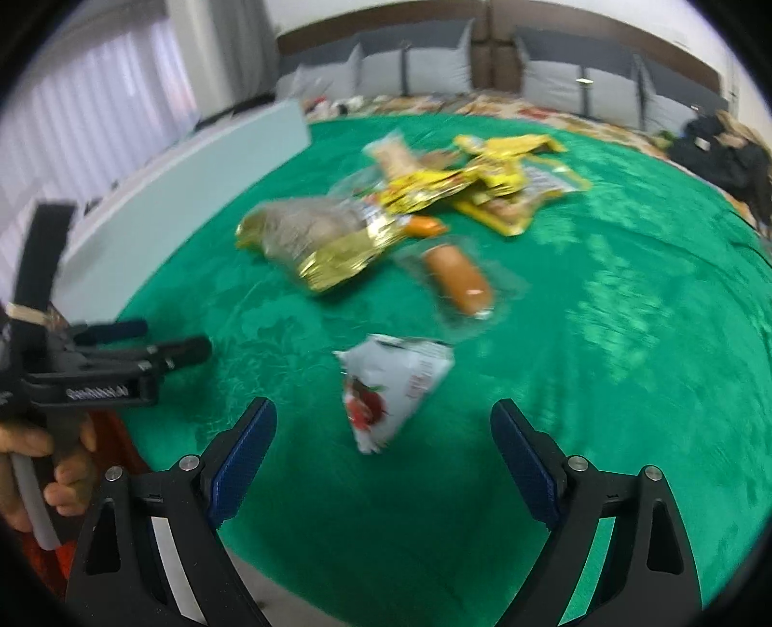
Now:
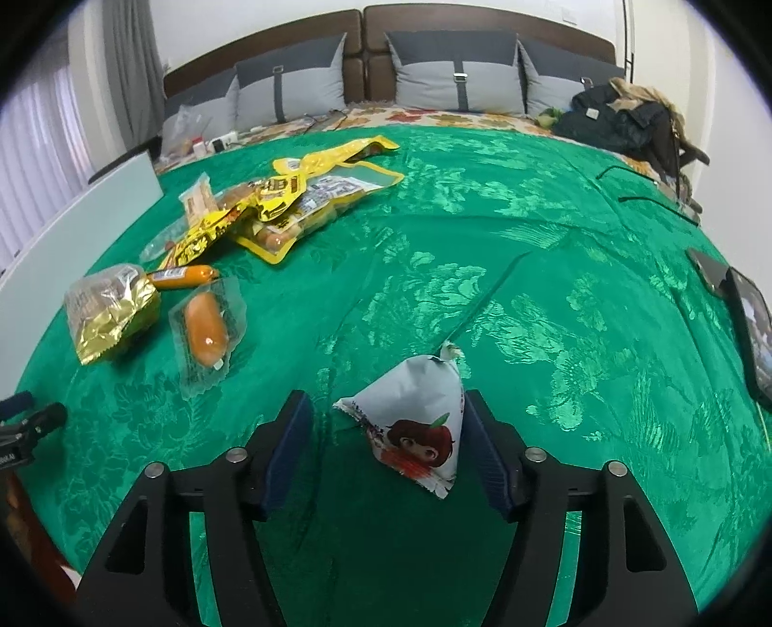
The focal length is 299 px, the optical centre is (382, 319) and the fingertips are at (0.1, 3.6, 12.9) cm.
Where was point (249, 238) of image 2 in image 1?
[471, 205]
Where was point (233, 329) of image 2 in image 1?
[497, 285]
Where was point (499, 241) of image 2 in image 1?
[662, 261]
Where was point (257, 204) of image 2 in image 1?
[481, 175]
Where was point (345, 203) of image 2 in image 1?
[552, 197]
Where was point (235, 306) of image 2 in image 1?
[486, 265]
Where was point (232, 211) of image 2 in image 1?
[455, 175]
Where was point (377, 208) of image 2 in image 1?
[571, 207]
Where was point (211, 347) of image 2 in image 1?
[480, 298]
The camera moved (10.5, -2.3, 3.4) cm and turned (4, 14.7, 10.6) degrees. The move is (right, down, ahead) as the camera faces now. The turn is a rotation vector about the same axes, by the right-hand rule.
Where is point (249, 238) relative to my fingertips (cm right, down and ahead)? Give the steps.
In image 1: (471, 205)
Lens distortion: too large to triangulate
Estimated depth ~ 21.9 cm
Right of the camera ~ -10.8 cm
Down from the camera ~ -6.6 cm
Offset = (right, down, depth) - fingertips = (-10.8, -6.6, 21.9) - (0.1, 3.6, 12.9) = (-10.9, -10.2, 9.0) cm
If I closed now, would that point be between the fingertips? no
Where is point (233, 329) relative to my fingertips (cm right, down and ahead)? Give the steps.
In image 1: (497, 285)
Lens distortion: too large to triangulate
Estimated depth ~ 15.5 cm
Right of the camera ~ -8.5 cm
Down from the camera ~ 0.6 cm
Offset = (right, down, depth) - fingertips = (-8.5, 0.6, 15.5) - (0.1, 3.6, 12.9) = (-8.6, -3.0, 2.6) cm
If I closed now, would that point be between the fingertips? no
